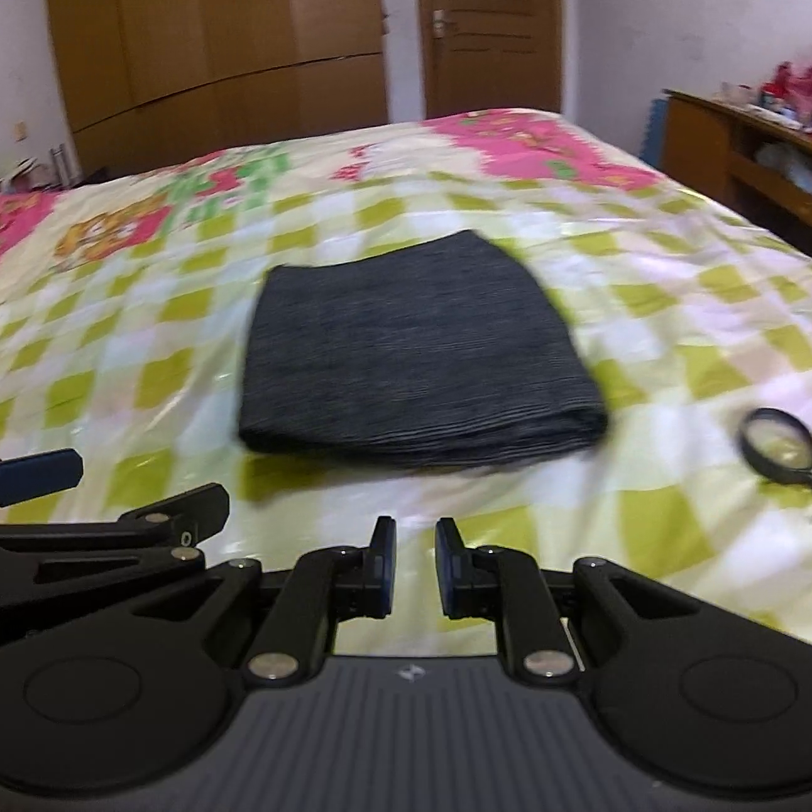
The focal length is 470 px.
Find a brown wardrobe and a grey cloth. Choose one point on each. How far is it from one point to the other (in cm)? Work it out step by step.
Brown wardrobe: at (163, 78), depth ≈ 150.6 cm
Grey cloth: at (432, 354), depth ≈ 29.8 cm
Offset in the image plane ≈ 193.7 cm
Depth offset = 150.6 - 29.8 = 120.8 cm
Total distance = √(offset in the image plane² + depth offset²) = √(193.7² + 120.8²) = 228.3 cm
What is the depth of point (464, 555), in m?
0.102
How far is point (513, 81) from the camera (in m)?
2.214
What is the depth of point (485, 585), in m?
0.091
